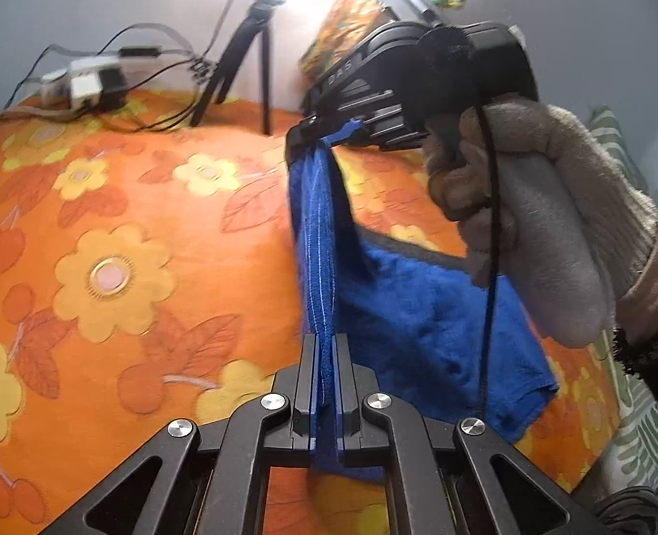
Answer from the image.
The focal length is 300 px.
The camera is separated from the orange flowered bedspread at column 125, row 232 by 20.8 cm.
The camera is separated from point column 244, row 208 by 27.7 cm.
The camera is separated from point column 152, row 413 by 14.1 cm.
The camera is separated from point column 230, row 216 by 26.4 cm.
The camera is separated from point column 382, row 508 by 15.0 cm.
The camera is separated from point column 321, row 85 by 15.5 cm.
